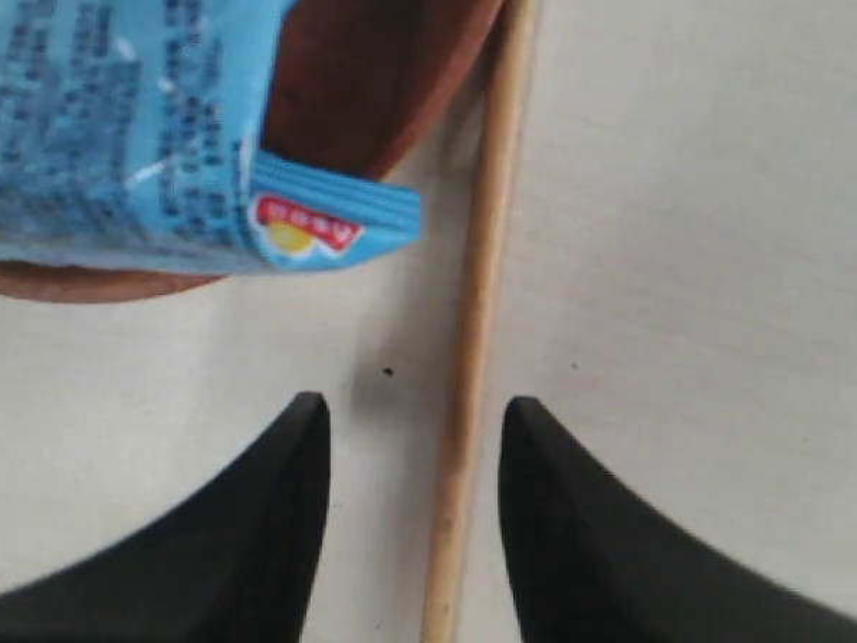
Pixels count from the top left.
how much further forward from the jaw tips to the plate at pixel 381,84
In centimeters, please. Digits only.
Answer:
1.8
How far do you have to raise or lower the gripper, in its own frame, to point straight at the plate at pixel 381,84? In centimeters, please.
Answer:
up by 6.1
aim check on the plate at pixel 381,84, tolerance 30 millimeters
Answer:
no
